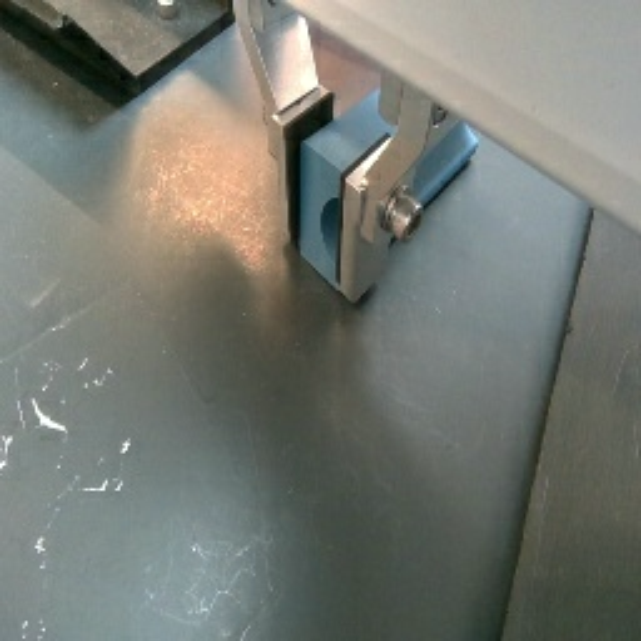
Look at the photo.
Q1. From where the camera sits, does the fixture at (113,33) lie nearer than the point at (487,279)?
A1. no

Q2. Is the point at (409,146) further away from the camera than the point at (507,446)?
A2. no

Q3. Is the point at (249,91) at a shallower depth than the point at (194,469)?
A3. no

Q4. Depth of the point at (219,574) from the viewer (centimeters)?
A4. 10.3 centimeters

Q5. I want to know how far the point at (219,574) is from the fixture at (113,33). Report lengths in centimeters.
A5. 20.4 centimeters

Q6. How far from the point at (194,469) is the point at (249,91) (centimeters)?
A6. 14.9 centimeters

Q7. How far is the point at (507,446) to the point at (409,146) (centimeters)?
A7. 7.9 centimeters

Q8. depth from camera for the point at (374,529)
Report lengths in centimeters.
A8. 11.2 centimeters

